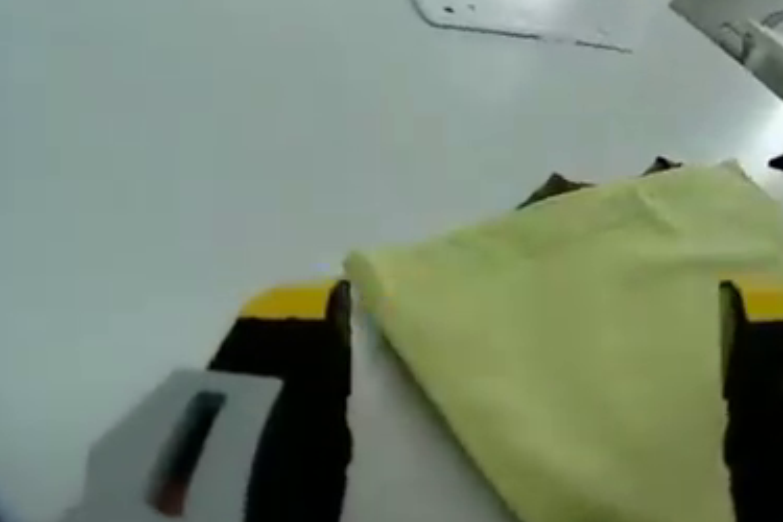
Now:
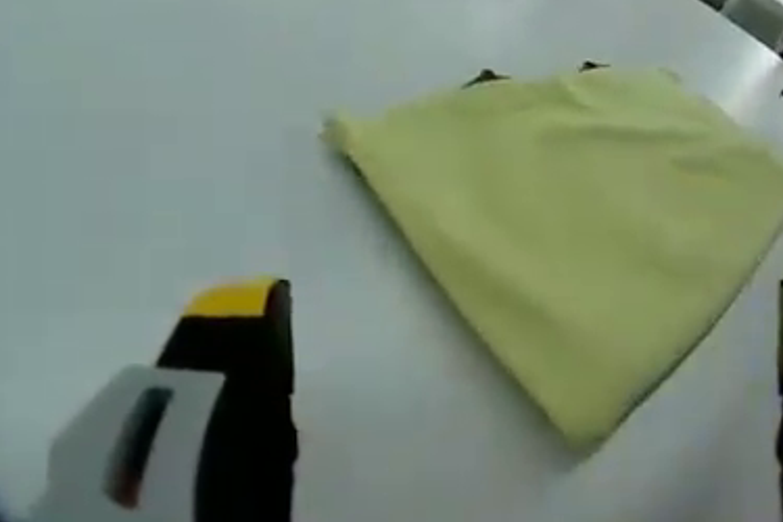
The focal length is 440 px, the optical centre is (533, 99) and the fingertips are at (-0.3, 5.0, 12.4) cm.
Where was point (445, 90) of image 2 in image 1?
[501, 210]
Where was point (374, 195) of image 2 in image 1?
[396, 354]
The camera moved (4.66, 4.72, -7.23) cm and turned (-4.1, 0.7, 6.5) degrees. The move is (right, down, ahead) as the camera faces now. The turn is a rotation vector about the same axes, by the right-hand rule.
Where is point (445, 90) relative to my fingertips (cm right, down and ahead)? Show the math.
In image 1: (501, 210)
Lens distortion: small
With the camera's turn undone = (501, 210) rotated by (4.1, -0.7, -6.5) degrees = (507, 180)
Disparity in y = 180 - 90 = 90 px
Pixels from centre = 180 - 99 = 81 px
Depth = (focal length * move down - pixels from centre * move ahead) / disparity = (440 * 4.72 - 81 * (-7.23)) / 90 = (2076.8 - (-585.63)) / 90 = 2662.43 / 90 = 29.6 cm
Right of the camera = (x - centre x) * depth / focal length = (445 - 533) * 29.6 / 440 = -5.9 cm
Down from the camera = (y - centre y) * depth / focal length = (90 - 99) * 29.6 / 440 = -0.6 cm
From the fingertips = (right, down, depth) - fingertips = (-5.9, -0.6, 29.6) - (-0.3, 5.0, 12.4) = (-5.6, -5.6, 17.2) cm
Between the fingers? no
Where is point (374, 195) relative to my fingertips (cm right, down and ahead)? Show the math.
In image 1: (396, 354)
Lens distortion: too large to triangulate
Depth: about 20.7 cm
Right of the camera: about -7.9 cm
Down from the camera: about 4.8 cm
From the fingertips = (right, down, depth) - fingertips = (-7.9, 4.8, 20.7) - (-0.3, 5.0, 12.4) = (-7.6, -0.2, 8.3) cm
Between the fingers? no
